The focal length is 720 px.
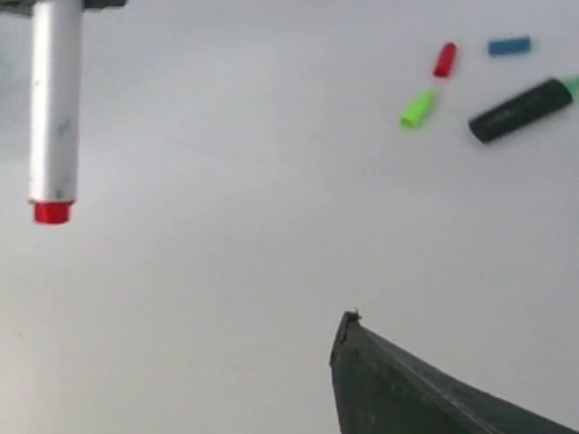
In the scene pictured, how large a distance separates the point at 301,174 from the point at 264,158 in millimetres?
34

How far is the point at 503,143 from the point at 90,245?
33.3cm

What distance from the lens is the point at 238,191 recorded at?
584 mm

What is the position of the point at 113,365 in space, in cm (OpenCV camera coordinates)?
(-12.8, 10.9, 50.7)

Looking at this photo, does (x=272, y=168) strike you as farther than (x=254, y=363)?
Yes

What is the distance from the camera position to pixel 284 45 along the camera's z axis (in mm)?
665

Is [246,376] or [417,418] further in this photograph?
[246,376]

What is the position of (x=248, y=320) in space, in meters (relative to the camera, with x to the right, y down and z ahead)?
(-0.031, 0.076, 0.527)

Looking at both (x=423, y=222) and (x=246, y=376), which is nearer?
(x=246, y=376)

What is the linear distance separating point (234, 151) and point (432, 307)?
0.657 ft

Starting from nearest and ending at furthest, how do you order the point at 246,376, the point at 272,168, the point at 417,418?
1. the point at 417,418
2. the point at 246,376
3. the point at 272,168

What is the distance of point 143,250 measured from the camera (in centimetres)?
55.6

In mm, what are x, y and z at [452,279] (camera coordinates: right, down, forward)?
(112, 45, 544)

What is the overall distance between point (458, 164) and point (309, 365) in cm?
20.2

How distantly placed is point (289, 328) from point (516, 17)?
34.6 cm

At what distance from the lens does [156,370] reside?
50.6cm

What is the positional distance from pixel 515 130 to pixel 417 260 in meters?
0.139

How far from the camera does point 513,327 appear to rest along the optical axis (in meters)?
0.525

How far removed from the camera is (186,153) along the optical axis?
605 millimetres

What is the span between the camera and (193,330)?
20.55 inches

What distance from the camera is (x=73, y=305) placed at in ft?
1.745

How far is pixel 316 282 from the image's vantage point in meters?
0.543

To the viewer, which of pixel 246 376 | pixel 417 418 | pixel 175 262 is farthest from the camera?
pixel 175 262
